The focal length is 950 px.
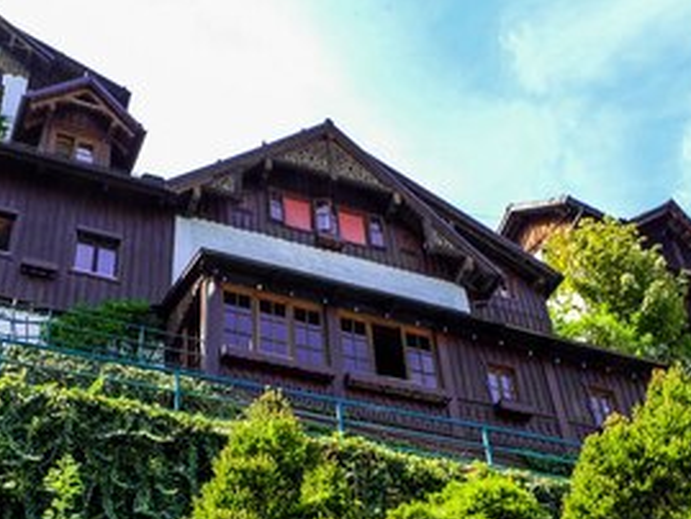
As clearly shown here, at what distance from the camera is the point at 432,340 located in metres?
18.8

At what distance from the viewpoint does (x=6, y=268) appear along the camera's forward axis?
18.9m

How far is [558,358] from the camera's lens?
20787mm

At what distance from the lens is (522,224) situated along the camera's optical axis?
3596cm

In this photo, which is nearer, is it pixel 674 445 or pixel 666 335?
pixel 674 445

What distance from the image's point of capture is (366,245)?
2374 centimetres

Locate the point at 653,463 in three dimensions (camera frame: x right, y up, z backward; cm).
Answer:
(299, -199, -915)

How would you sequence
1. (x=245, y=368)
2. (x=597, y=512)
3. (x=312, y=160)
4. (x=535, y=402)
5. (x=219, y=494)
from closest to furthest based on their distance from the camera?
(x=219, y=494) → (x=597, y=512) → (x=245, y=368) → (x=535, y=402) → (x=312, y=160)

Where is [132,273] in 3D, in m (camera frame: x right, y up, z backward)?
(-4.55, -0.32, -20.27)

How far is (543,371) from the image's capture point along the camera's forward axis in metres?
20.3

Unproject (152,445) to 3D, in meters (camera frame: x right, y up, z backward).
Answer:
(-2.05, -1.99, -10.00)

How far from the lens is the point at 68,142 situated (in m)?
24.7

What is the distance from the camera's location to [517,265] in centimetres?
2702

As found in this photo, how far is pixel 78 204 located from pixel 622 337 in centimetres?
1504

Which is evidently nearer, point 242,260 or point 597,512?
point 597,512

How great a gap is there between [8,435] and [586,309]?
22.6 meters

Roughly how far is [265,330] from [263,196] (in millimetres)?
6911

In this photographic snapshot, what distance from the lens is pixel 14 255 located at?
19192 millimetres

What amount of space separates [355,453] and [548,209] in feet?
80.8

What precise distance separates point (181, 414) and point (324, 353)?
699 cm

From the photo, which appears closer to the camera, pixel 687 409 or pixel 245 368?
pixel 687 409

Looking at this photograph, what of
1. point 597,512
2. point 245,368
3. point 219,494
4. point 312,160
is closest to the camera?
point 219,494

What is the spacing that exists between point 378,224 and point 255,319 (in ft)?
26.6
